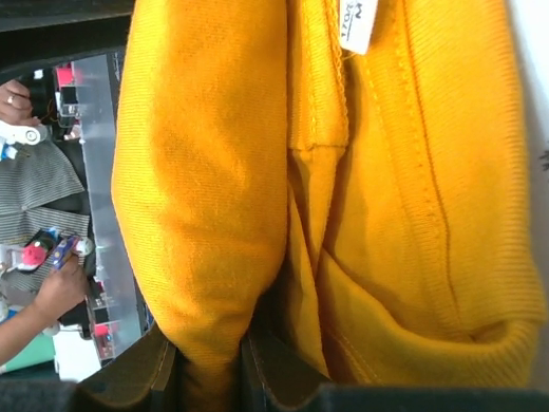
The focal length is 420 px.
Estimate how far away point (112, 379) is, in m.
0.078
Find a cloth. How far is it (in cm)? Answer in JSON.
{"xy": [368, 172], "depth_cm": 9.3}
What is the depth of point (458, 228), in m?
0.074
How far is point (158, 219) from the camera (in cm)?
9.3
